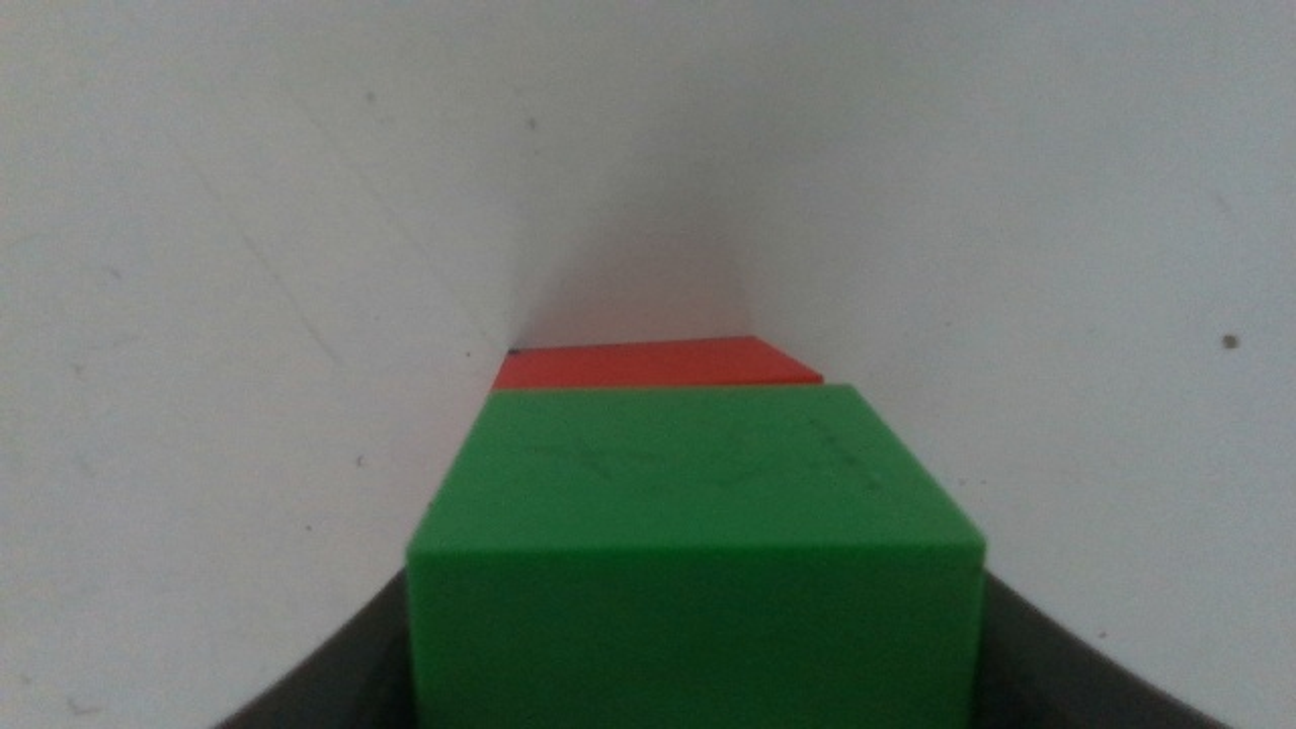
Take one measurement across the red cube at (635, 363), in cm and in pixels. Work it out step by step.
Physical size ≈ 5.5 cm
Edge pixels: (500, 367), (794, 359)
Size in pixels = √((794 − 500)² + (367 − 359)²) = 294 px
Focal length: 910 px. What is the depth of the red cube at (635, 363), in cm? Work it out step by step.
Distance = focal length × physical size / size in pixels = 910 × 5.5 / 294 = 17.0 cm
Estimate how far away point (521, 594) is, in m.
0.08
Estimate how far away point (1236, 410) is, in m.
0.19
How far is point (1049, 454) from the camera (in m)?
0.19
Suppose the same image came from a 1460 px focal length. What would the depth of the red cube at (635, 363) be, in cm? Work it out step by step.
Distance = focal length × physical size / size in pixels = 1460 × 5.5 / 294 = 27.3 cm
